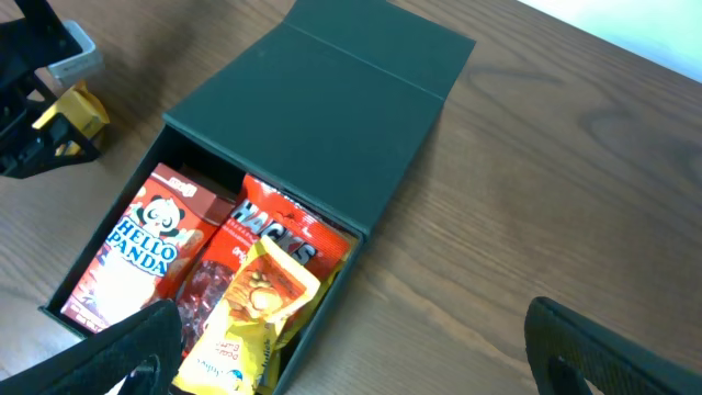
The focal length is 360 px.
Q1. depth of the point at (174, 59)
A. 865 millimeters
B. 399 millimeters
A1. B

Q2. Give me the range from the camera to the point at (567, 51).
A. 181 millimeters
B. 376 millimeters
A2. B

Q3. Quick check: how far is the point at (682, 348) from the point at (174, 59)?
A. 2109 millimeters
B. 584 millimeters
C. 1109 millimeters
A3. B

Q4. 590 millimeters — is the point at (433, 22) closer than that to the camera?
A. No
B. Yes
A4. B

